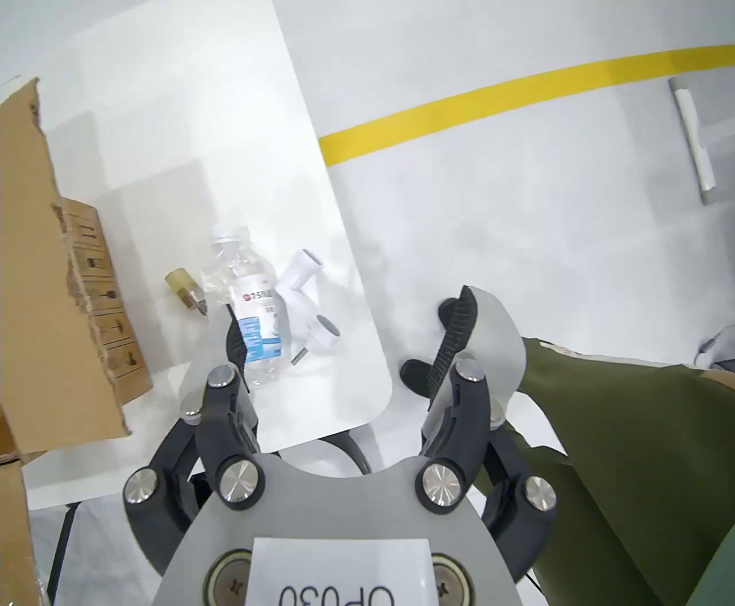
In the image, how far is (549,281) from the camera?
919 mm

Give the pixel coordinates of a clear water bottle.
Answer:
(252, 297)

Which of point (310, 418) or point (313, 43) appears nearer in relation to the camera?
point (310, 418)

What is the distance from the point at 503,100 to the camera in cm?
87.5

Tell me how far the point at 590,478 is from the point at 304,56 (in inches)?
50.73

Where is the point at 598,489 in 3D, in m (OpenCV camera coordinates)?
(0.315, 0.236, 0.310)

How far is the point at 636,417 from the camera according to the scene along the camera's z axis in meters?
0.285

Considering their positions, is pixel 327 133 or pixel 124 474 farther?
pixel 327 133

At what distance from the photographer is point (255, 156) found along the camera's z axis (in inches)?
12.67

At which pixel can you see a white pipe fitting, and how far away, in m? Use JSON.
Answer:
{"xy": [304, 305], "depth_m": 0.316}

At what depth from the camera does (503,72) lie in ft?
2.881

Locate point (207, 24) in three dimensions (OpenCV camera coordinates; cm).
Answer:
(-16.9, -33.7, 31.0)

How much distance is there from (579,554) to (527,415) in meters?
0.757

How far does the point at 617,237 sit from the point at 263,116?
123.1 centimetres

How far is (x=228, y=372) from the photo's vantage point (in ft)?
0.293

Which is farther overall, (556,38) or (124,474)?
(556,38)

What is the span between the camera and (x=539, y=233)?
0.912m

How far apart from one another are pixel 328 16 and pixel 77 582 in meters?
2.409

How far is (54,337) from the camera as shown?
0.161 m
